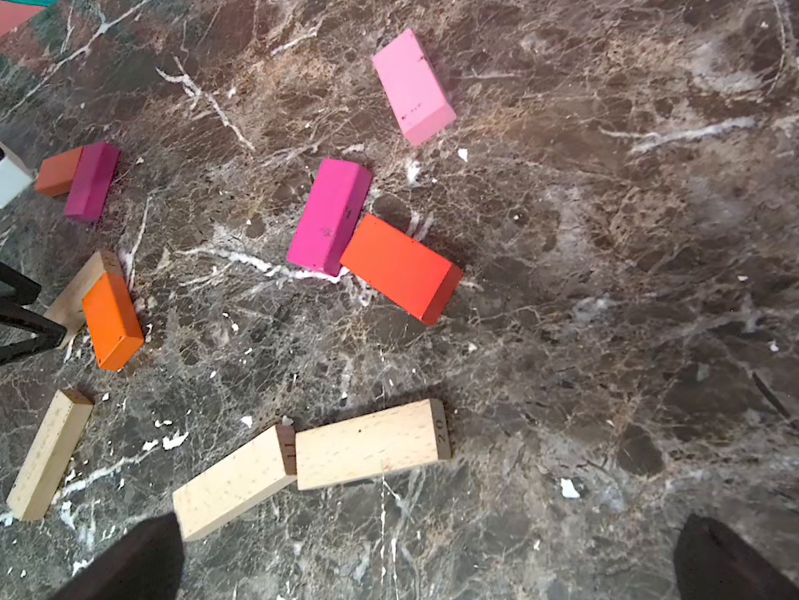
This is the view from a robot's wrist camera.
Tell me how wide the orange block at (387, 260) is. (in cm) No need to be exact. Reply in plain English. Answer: Approximately 3 cm.
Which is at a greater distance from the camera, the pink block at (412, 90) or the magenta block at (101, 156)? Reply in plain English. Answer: The magenta block is deeper.
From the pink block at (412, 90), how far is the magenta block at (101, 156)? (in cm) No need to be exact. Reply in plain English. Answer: Looks like 29 cm.
